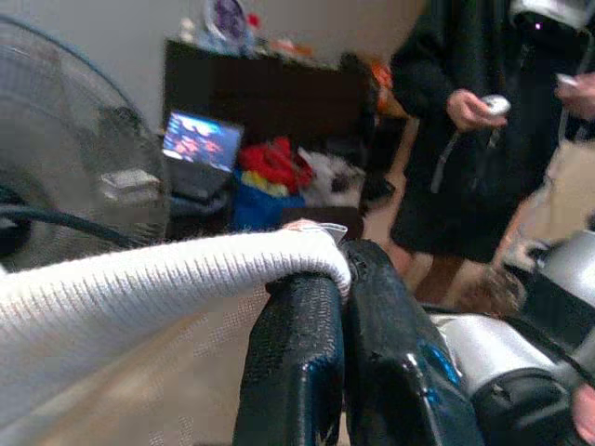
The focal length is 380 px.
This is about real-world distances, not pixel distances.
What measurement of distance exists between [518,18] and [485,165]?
320 mm

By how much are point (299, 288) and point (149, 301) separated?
0.026 metres

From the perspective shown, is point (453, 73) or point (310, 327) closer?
point (310, 327)

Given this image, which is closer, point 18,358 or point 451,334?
point 18,358

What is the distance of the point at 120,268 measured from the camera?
67mm

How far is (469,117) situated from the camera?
819mm

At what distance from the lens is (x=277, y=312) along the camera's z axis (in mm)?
65

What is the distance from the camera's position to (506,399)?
22.2 cm

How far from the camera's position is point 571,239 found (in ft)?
0.846

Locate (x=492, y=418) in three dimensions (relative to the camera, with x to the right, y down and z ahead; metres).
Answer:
(0.117, 0.115, 0.224)

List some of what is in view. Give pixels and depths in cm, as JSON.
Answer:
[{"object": "white garment", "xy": [139, 288], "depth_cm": 6.5}]

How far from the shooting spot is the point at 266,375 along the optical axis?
0.191 ft

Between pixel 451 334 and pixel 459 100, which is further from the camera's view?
pixel 459 100

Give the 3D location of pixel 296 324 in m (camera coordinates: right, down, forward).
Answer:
(0.000, 0.016, 0.063)

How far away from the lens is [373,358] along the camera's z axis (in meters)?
0.060

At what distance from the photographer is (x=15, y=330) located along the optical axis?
0.206 ft
